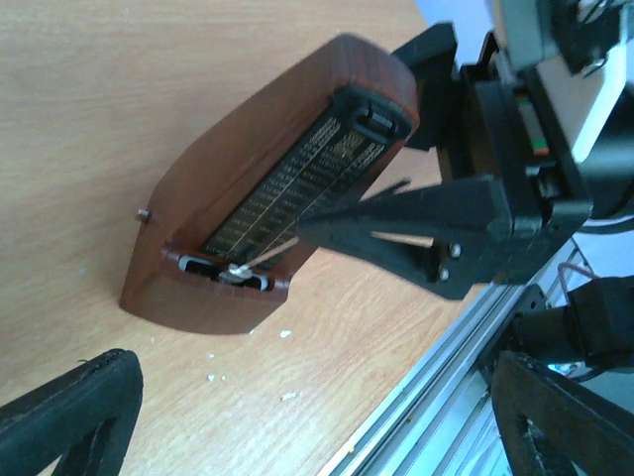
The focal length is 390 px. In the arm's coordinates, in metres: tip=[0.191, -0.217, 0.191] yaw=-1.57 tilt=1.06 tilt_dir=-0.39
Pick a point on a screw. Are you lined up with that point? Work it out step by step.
Screw: pixel (454, 248)
Going straight down, the gripper lands at: (142, 406)
Offset right in the image ≈ 0.064 m
Offset up in the image ≈ 0.052 m
Image right, in the arm's axes = (cos(yaw), sin(yaw)) = (cos(-1.57), sin(-1.57)) = (0.001, -1.000)
Image up, in the arm's axes = (-sin(yaw), cos(yaw)) = (1.000, 0.001)
Move = offset right · image right + offset up · image up = 0.064 · (0.001, -1.000) + 0.052 · (1.000, 0.001) = (0.052, -0.064) m
Target = tip + move = (0.191, -0.217) + (0.052, -0.064) = (0.243, -0.281) m
Length of the move = √(0.052² + (-0.064)²) = 0.082 m
Lined up (within 0.02 m)? 0.082 ≥ 0.02, so no
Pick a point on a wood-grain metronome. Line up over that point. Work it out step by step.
Wood-grain metronome: pixel (307, 144)
Going straight down, the gripper lands at: (142, 406)
Offset right in the image ≈ 0.004 m
Offset up in the image ≈ 0.084 m
Image right, in the arm's axes = (cos(yaw), sin(yaw)) = (cos(-1.57), sin(-1.57)) = (0.001, -1.000)
Image up, in the arm's axes = (-sin(yaw), cos(yaw)) = (1.000, 0.001)
Move = offset right · image right + offset up · image up = 0.004 · (0.001, -1.000) + 0.084 · (1.000, 0.001) = (0.084, -0.004) m
Target = tip + move = (0.191, -0.217) + (0.084, -0.004) = (0.275, -0.221) m
Length of the move = √(0.084² + (-0.004)²) = 0.084 m
Lined up before moving (within 0.02 m)? 0.084 ≥ 0.02, so no
